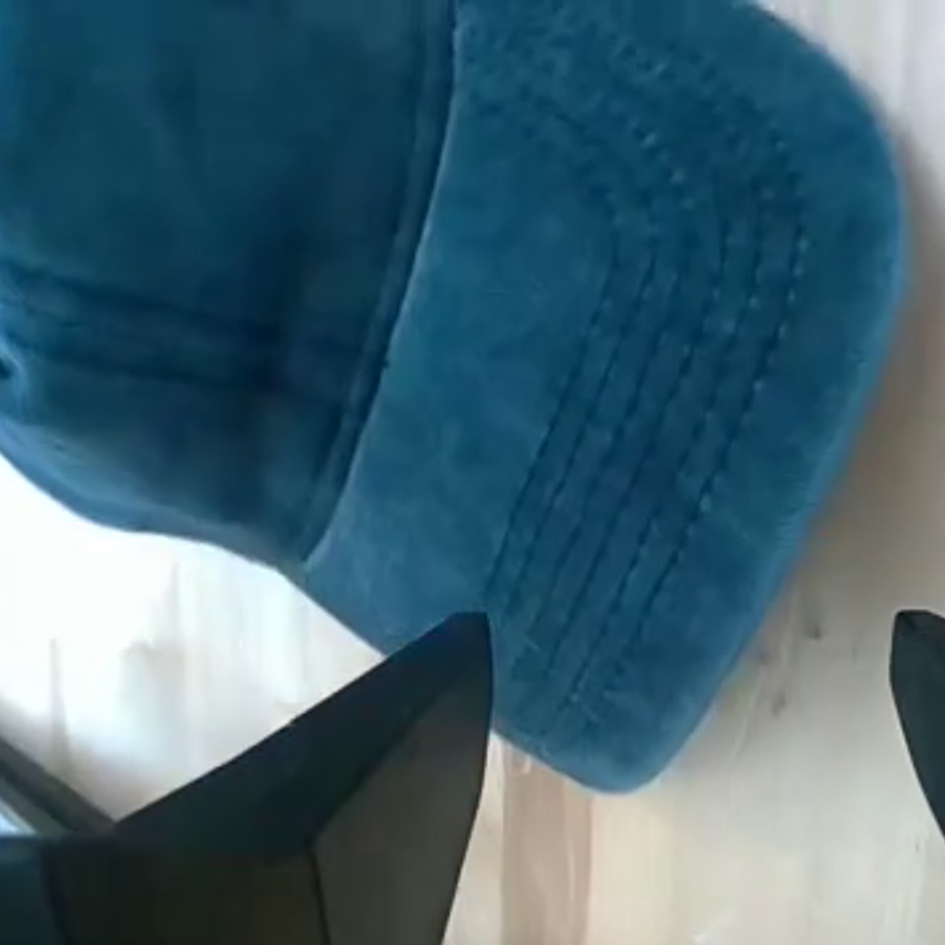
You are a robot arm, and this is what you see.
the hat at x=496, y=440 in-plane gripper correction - Left: 2.9 cm, up: 1.1 cm.
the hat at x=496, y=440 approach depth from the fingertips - 4.9 cm.
